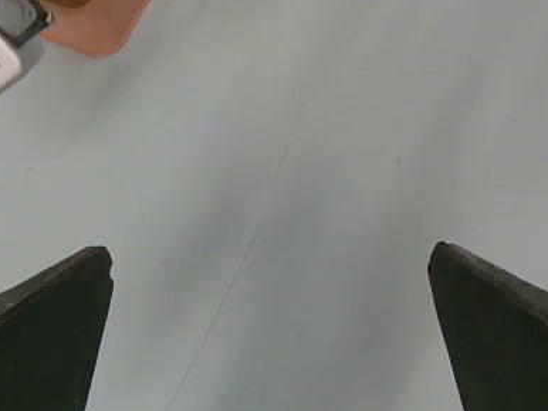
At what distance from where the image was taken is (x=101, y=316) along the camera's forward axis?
14.4 centimetres

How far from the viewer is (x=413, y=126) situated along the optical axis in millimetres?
331

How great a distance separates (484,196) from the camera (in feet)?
1.024

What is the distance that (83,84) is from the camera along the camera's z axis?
37.0cm

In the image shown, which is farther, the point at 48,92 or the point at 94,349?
the point at 48,92

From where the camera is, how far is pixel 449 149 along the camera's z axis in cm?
32.3

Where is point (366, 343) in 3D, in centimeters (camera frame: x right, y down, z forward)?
(4.9, 7.3, 29.5)

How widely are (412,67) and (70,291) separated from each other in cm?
27.8

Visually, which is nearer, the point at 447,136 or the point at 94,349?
the point at 94,349

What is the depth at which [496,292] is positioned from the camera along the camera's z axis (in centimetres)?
10.7

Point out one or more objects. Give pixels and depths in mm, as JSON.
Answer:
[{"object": "counter", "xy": [452, 48], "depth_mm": 344}]

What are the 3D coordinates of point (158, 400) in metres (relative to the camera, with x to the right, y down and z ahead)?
(-0.062, 0.105, 0.300)

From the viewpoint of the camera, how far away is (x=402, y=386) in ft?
0.941

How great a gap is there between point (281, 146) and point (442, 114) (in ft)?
0.322

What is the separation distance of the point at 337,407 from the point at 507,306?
0.673 feet

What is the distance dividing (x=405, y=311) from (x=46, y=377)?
0.730 feet

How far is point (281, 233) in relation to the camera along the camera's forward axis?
0.320 m

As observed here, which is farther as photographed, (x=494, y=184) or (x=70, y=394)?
(x=494, y=184)
